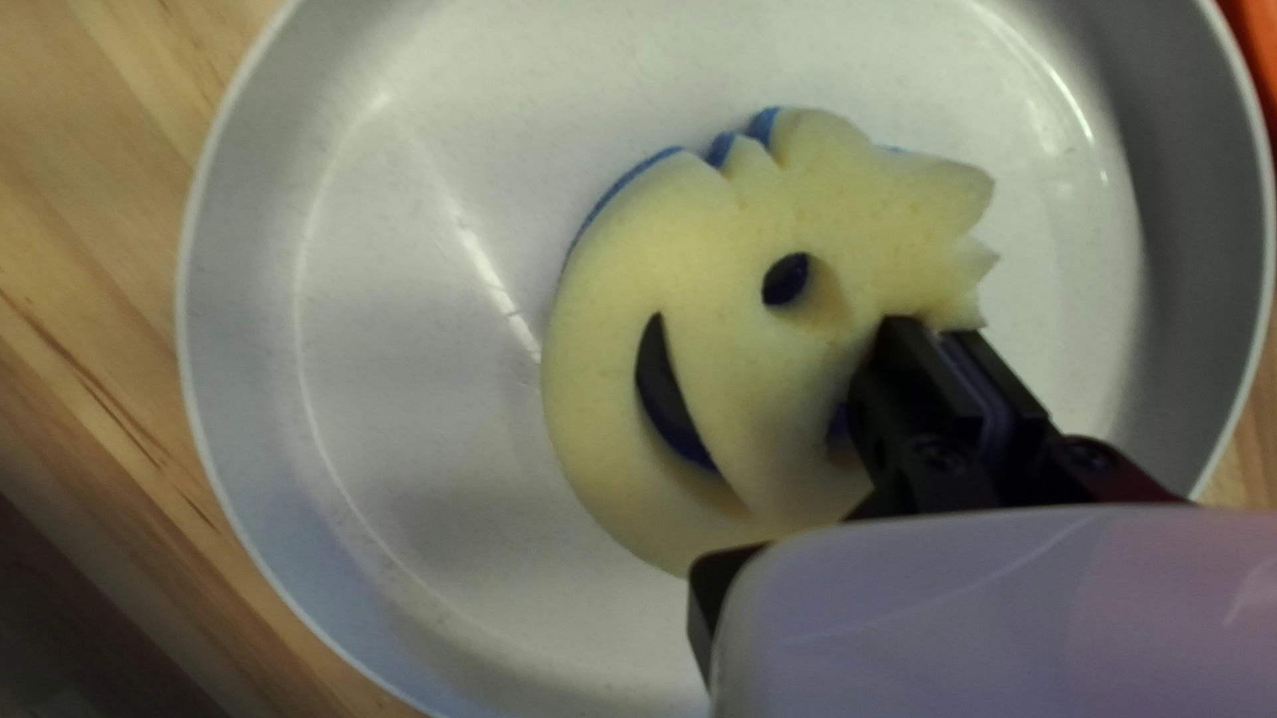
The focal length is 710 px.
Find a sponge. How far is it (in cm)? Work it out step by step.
Position in the image: (598, 386)
Edges: (608, 532), (873, 143)
Size in the image = sqrt((873 - 608)^2 + (532 - 143)^2) = 471 px
Physical size ≈ 10.3 cm
Distance = focal length * physical size / size in the image = 710 * 10.3 / 471 = 15.5 cm
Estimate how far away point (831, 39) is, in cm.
15.9
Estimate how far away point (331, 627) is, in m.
0.198
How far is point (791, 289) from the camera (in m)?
0.160
